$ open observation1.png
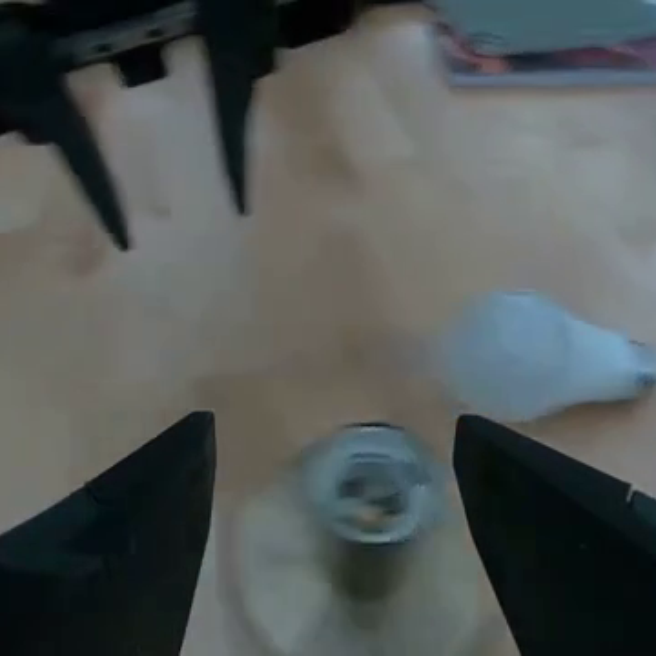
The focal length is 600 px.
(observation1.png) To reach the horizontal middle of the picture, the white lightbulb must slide left.
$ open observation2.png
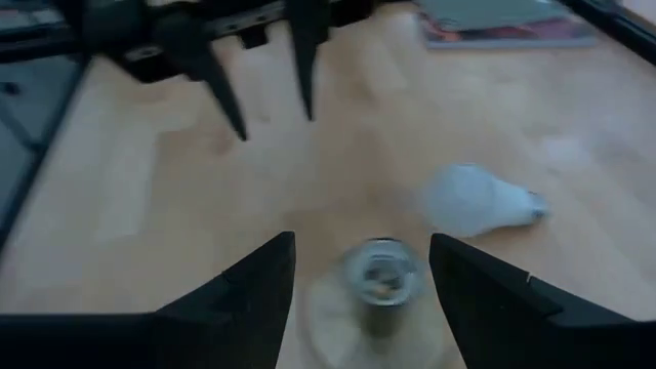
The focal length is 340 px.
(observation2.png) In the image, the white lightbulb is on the right.
